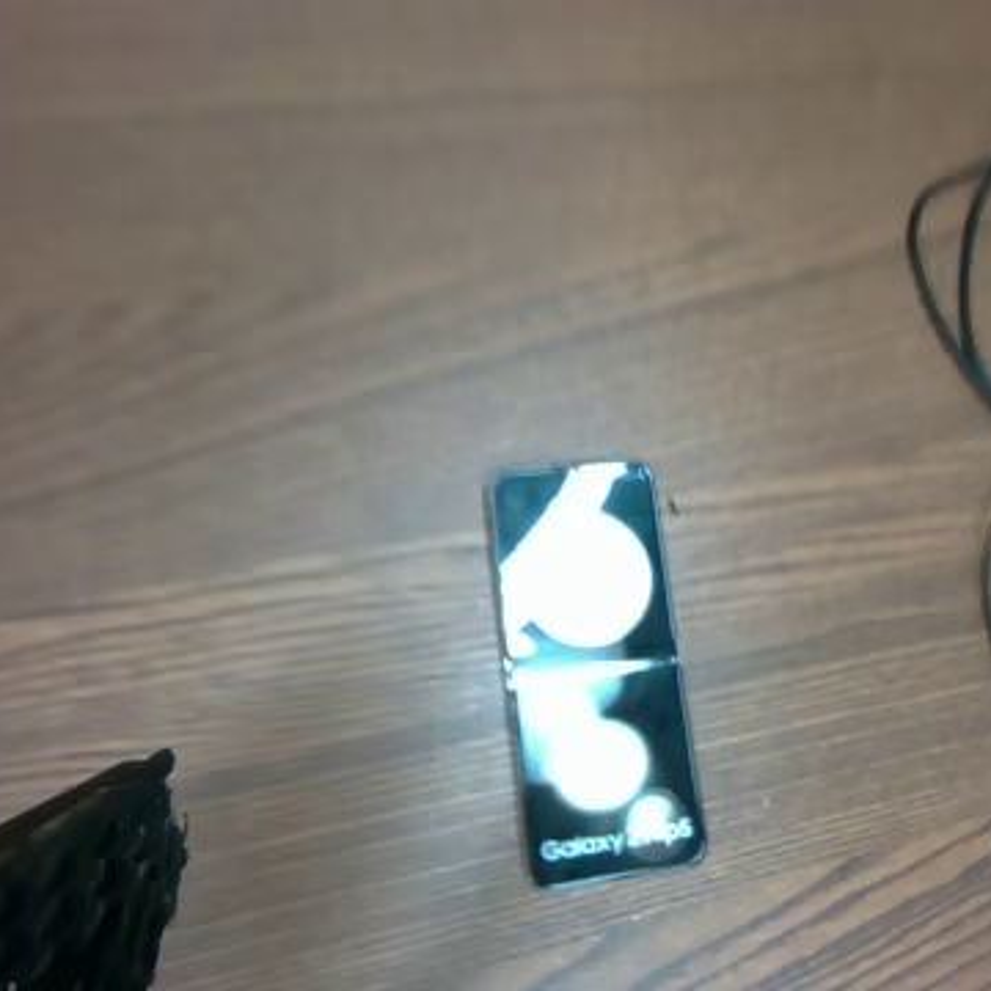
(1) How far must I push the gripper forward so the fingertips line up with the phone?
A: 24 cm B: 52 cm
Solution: A
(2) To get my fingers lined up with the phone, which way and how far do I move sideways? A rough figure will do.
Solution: left: 1 cm
